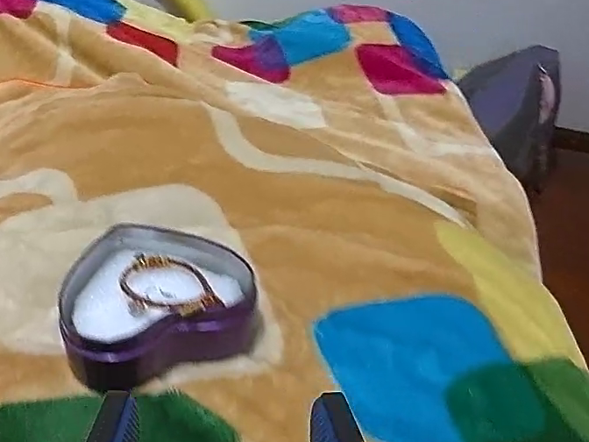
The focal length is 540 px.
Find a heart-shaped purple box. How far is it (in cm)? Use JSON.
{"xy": [110, 362], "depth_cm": 24.5}
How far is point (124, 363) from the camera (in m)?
0.245
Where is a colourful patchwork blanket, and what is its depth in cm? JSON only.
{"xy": [320, 145], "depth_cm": 42.7}
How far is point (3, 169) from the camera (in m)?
0.393
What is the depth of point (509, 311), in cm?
29.0
